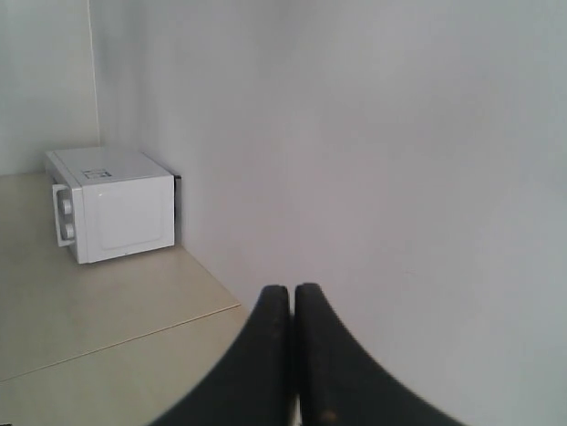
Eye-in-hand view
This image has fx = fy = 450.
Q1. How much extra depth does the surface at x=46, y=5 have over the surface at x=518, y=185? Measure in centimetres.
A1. That's about 130.7 centimetres.

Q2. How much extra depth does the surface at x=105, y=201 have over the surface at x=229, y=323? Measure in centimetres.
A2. That's about 18.5 centimetres.

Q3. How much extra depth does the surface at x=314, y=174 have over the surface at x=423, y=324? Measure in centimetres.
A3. That's about 15.2 centimetres.

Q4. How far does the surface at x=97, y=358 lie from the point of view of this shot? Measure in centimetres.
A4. The depth is 103.0 centimetres.

